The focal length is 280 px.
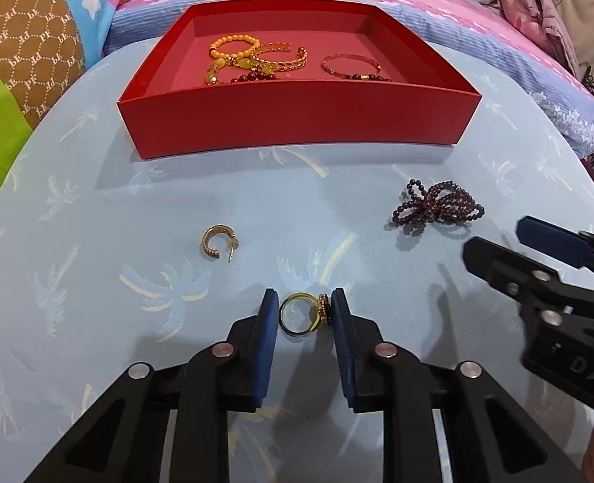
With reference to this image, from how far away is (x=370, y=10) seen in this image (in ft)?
0.870

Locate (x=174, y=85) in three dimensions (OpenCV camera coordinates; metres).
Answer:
(-0.114, -0.140, 0.212)

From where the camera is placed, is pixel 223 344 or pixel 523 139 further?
pixel 523 139

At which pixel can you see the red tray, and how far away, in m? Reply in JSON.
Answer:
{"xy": [298, 120], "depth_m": 0.159}

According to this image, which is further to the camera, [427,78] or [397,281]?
[427,78]

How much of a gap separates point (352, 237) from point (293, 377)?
3.03 inches

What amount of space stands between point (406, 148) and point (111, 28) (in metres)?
0.491

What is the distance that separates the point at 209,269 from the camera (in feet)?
0.443

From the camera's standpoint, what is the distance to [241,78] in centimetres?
19.4

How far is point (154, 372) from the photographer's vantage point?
6.8 centimetres

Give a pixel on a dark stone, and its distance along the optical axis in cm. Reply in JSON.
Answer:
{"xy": [303, 315], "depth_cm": 12.7}

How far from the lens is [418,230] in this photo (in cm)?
15.2

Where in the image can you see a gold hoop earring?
(217, 241)

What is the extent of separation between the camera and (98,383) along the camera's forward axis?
0.330ft

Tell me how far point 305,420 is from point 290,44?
1.044 feet

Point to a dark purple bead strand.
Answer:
[438, 207]

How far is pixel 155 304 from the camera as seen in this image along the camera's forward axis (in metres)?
0.124

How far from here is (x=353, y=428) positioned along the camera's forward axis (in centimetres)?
10.3

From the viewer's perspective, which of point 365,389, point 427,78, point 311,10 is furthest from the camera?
point 311,10

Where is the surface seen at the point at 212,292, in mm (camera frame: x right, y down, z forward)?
(-40, 24, 130)

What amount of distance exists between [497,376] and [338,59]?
304mm
